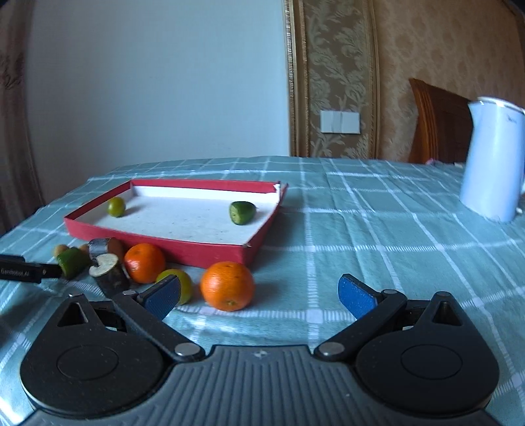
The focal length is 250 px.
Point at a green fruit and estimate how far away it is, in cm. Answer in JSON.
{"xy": [241, 210], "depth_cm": 32.7}
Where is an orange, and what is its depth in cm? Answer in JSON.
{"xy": [226, 283], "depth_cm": 18.2}
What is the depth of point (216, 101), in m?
0.874
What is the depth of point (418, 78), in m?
0.898
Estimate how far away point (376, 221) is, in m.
0.336
